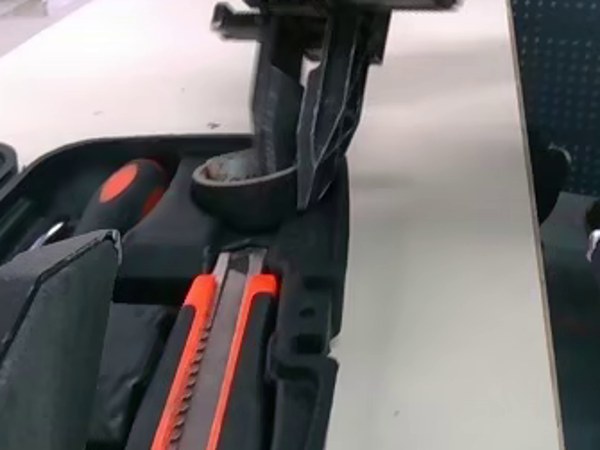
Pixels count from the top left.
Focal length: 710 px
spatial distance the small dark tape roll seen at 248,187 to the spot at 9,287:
18.6cm
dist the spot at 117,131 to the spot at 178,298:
17.8cm
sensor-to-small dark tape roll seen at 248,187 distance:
26.0cm
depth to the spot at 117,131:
39.0cm
